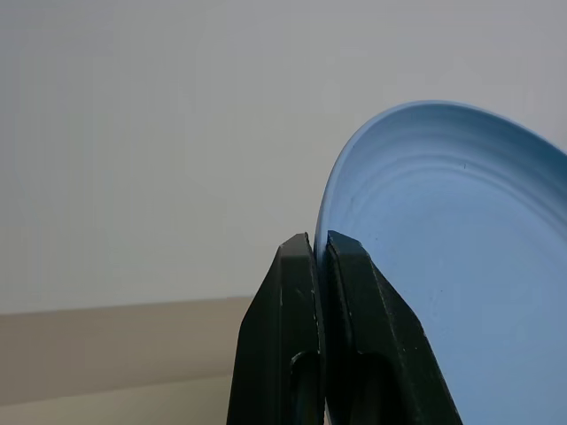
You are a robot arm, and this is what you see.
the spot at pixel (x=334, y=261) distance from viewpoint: 7.8 cm
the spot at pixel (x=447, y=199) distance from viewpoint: 15.8 cm
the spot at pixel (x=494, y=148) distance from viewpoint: 17.9 cm
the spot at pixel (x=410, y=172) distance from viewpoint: 15.5 cm
